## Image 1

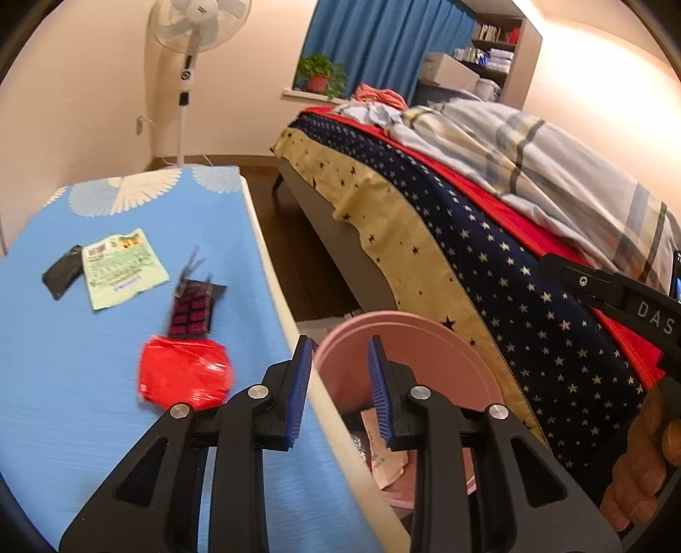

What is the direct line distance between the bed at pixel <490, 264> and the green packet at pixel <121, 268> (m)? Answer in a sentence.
My estimate is 0.43 metres.
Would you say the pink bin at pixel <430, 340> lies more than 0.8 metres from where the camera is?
No.
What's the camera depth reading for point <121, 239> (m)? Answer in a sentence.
I'd estimate 0.25 metres.
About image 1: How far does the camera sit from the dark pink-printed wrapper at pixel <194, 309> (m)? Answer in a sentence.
Its depth is about 0.20 metres.
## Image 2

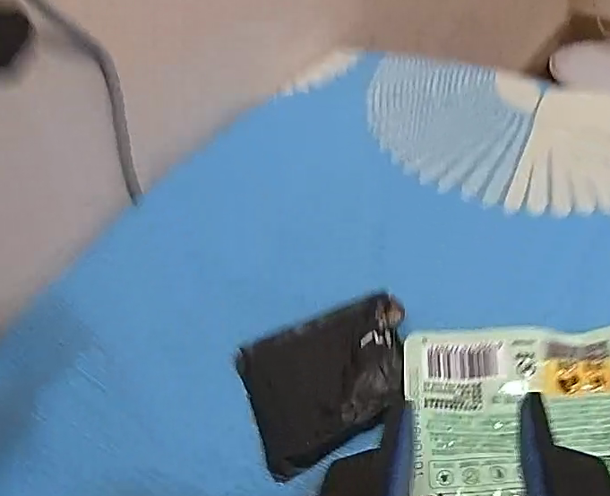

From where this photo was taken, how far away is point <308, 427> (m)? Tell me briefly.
Looks like 0.21 metres.
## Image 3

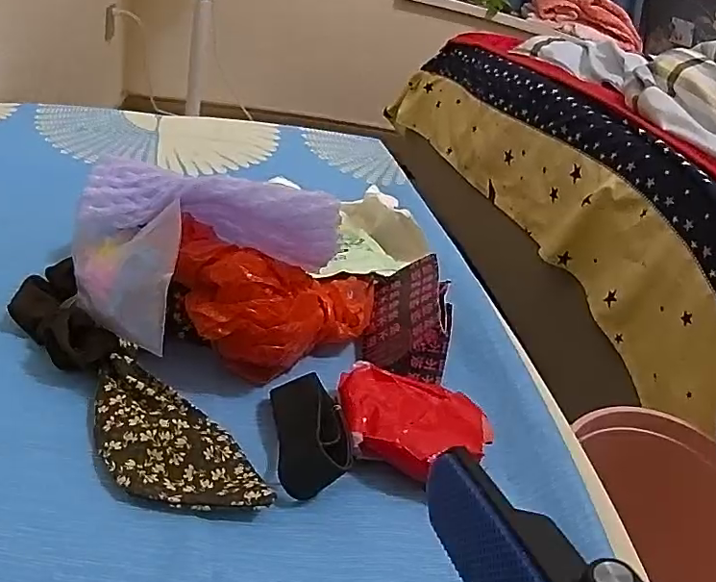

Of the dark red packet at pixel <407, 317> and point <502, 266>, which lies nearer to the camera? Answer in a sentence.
Pretty sure it's the dark red packet at pixel <407, 317>.
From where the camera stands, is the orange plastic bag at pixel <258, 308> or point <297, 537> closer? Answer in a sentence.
Point <297, 537> is closer to the camera.
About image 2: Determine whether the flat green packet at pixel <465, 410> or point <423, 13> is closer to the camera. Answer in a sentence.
The flat green packet at pixel <465, 410> is closer to the camera.
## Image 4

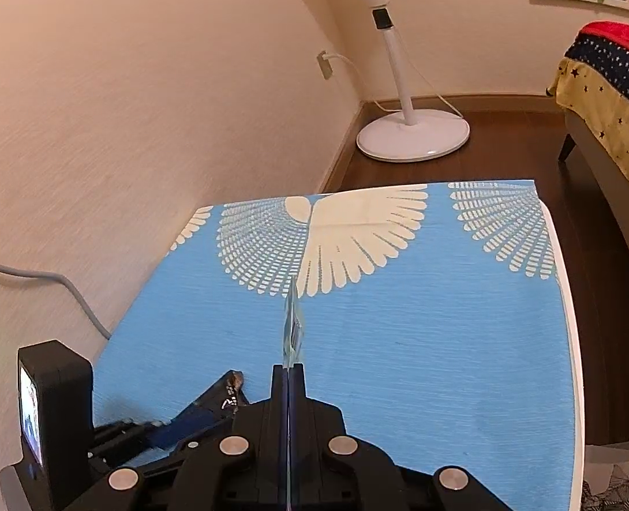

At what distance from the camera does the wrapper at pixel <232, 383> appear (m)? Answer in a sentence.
The depth is 0.27 metres.
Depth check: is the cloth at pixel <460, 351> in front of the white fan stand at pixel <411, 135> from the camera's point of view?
Yes.
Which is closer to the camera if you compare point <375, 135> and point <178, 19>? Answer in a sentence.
Point <178, 19> sits closer.
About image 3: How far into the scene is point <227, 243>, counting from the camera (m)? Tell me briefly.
0.29 metres or so.
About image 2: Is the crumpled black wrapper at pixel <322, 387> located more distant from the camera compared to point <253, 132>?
No.
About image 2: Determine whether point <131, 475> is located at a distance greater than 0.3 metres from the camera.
No.
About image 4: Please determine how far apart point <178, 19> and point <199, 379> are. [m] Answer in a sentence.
The distance is about 0.54 metres.
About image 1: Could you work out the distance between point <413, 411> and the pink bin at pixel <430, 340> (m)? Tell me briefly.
Straight line: 0.30 metres.
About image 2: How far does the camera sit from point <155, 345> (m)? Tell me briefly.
Looks like 0.26 metres.
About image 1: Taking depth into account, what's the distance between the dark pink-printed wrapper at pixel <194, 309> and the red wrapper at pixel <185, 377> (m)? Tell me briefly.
0.07 metres or so.
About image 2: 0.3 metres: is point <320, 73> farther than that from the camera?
Yes.
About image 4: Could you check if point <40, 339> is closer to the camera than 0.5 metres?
Yes.
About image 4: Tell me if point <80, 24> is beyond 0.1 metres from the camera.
Yes.
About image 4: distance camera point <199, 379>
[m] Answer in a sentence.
Point <199, 379> sits about 0.29 metres away.
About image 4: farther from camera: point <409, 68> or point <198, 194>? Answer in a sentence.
The farther one is point <409, 68>.
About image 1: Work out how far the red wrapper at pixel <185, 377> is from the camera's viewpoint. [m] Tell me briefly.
Close to 0.15 metres.
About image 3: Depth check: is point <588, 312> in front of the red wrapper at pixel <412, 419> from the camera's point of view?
No.
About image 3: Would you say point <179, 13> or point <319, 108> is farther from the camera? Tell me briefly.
Farther: point <319, 108>
